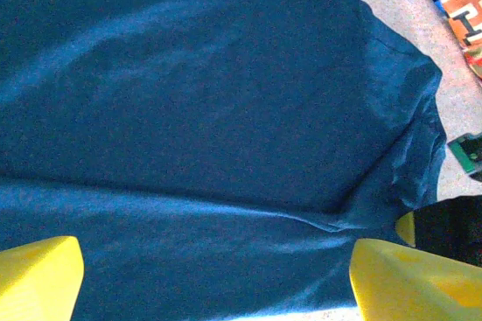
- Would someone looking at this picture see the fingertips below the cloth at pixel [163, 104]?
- Yes.
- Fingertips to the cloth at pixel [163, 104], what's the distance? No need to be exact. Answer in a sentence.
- Right now, the cloth at pixel [163, 104] is 7 inches from the gripper tips.
